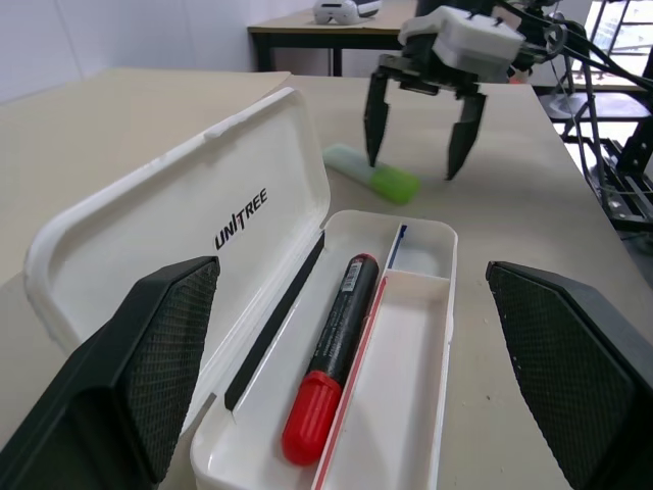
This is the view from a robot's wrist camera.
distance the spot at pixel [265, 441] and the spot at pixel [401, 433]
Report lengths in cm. 5.4 cm
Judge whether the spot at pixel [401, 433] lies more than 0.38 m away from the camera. No
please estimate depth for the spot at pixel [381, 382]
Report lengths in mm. 178 mm
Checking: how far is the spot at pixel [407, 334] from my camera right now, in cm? 20.1 cm
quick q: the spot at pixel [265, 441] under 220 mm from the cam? Yes
